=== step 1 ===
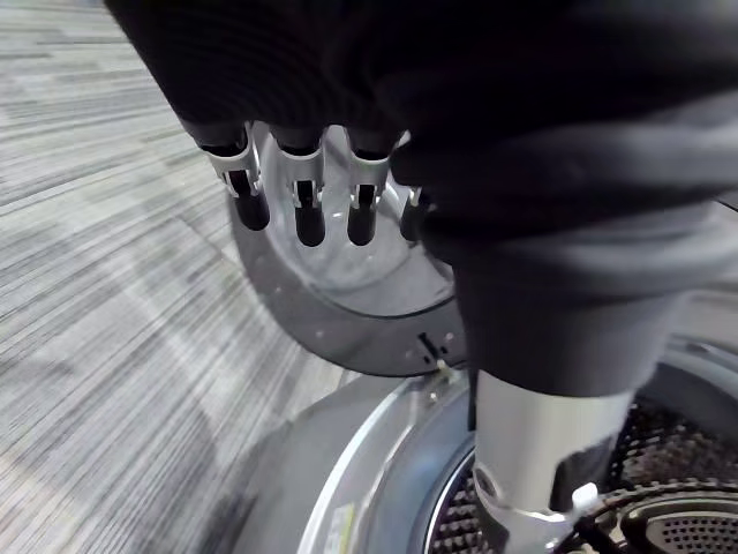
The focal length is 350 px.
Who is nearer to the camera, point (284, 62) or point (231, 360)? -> point (284, 62)
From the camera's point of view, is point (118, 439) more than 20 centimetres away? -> yes
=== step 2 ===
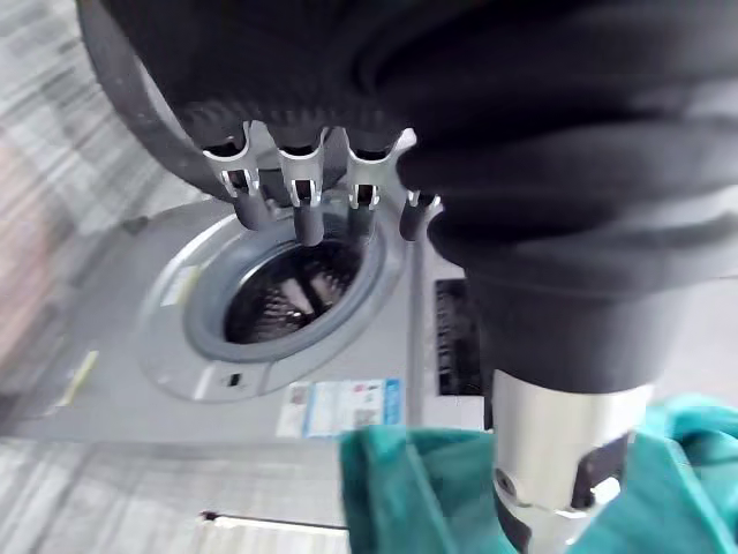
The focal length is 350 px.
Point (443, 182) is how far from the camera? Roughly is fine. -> approx. 6 centimetres
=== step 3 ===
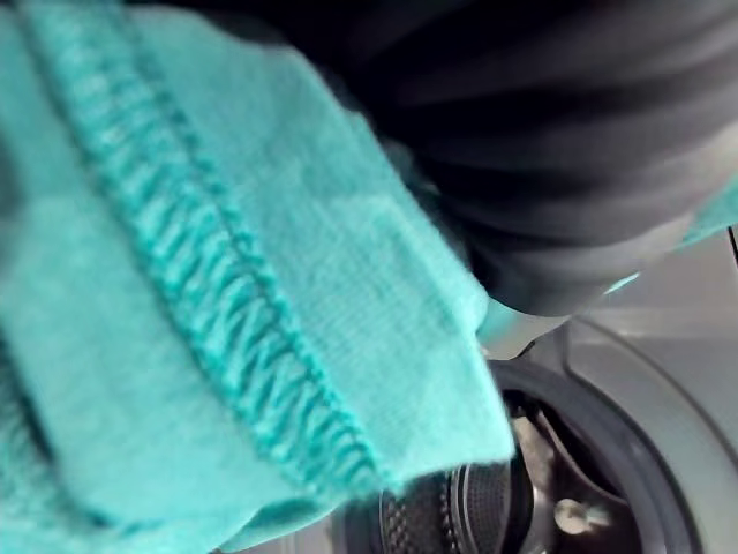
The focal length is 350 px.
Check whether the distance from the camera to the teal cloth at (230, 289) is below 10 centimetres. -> yes
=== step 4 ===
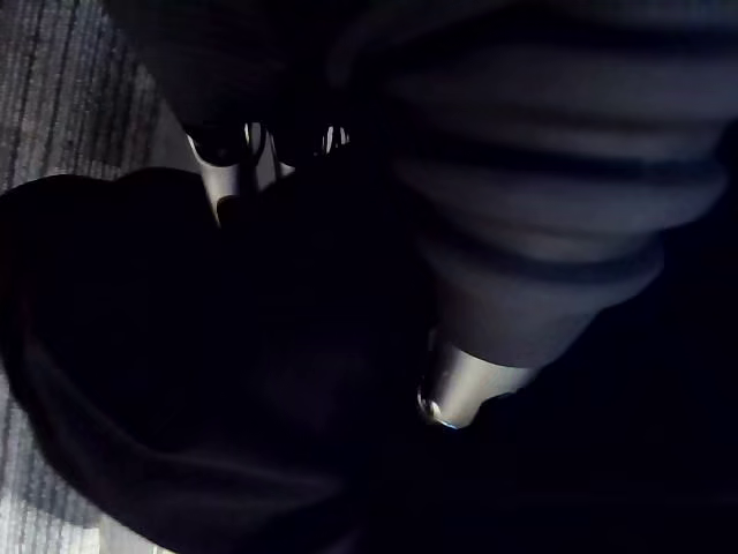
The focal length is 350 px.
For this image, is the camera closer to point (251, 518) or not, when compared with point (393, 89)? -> no
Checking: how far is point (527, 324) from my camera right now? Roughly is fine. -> approx. 7 centimetres
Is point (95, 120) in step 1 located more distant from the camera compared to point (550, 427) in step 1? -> yes
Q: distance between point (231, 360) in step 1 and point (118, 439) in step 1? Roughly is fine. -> approx. 19 centimetres
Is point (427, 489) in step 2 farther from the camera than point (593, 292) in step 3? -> yes
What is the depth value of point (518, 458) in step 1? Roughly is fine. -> approx. 8 centimetres
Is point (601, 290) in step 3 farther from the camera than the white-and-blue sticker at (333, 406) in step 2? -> no
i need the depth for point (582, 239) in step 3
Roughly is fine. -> approx. 7 centimetres
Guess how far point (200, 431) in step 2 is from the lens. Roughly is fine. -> approx. 39 centimetres
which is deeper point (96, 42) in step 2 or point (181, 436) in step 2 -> point (96, 42) in step 2
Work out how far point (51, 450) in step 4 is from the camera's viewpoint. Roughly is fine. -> approx. 11 centimetres
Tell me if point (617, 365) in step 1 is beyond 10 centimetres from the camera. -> no
